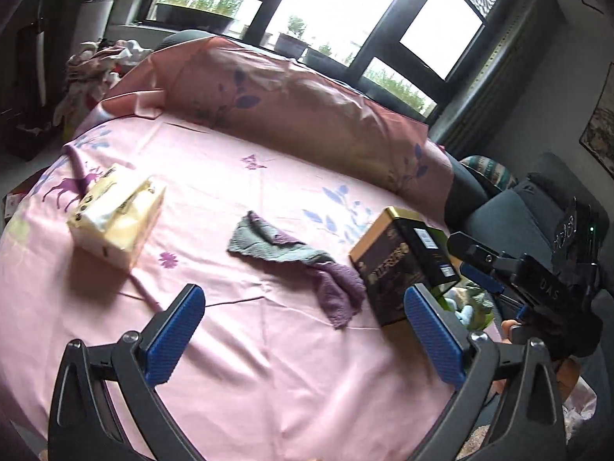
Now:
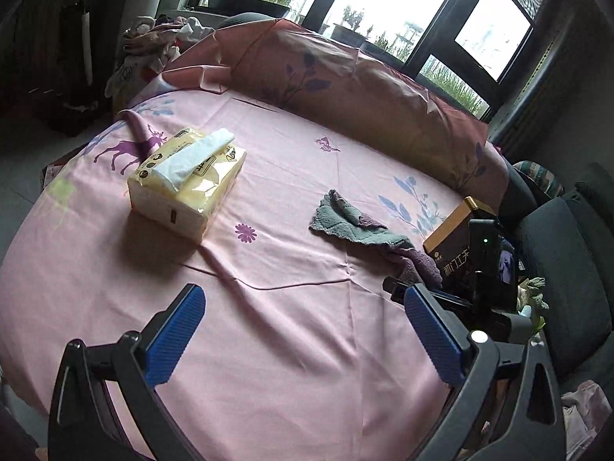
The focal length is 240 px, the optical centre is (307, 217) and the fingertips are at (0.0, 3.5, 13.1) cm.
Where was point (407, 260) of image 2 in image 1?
[324, 274]
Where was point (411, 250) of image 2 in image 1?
[328, 263]
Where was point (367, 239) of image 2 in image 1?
[282, 256]
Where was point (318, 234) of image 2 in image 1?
[236, 255]
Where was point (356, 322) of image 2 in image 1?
[271, 336]
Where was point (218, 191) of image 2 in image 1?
[139, 227]
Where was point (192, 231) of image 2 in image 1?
[121, 263]
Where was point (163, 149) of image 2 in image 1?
[94, 191]
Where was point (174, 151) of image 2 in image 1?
[102, 192]
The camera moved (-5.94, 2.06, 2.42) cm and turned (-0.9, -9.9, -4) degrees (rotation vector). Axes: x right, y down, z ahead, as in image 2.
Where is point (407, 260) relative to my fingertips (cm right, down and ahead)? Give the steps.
In image 1: (324, 274)
Lens distortion: too large to triangulate
Depth by eye ≈ 29.6 cm
Right of the camera ≈ 13.3 cm
Down from the camera ≈ 5.7 cm
Offset = (right, down, depth) − fingertips = (13.3, 5.7, 29.6) − (0.0, 3.5, 13.1) = (13.3, 2.2, 16.5) cm
Between the fingers? no
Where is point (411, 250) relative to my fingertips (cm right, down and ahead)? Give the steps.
In image 1: (328, 263)
Lens distortion: too large to triangulate
Depth by eye ≈ 30.4 cm
Right of the camera ≈ 14.2 cm
Down from the camera ≈ 4.5 cm
Offset = (right, down, depth) − fingertips = (14.2, 4.5, 30.4) − (0.0, 3.5, 13.1) = (14.2, 1.0, 17.3) cm
Between the fingers? no
